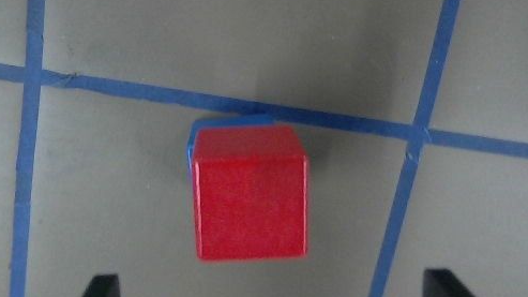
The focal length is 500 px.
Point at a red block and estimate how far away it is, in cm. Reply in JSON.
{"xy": [249, 171], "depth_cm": 20.8}
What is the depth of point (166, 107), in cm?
30.0
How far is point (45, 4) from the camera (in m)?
0.284
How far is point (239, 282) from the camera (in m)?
0.329
